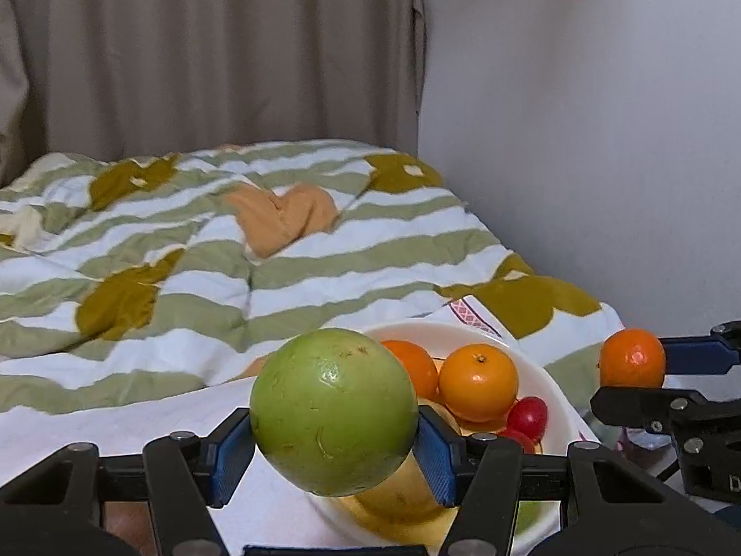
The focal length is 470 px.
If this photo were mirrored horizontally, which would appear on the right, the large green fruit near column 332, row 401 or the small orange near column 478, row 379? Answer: The large green fruit
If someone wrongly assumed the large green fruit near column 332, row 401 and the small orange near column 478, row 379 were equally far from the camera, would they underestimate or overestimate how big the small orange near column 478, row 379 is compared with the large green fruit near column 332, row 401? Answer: Underestimate
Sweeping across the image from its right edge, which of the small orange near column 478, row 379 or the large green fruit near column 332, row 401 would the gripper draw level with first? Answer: The small orange
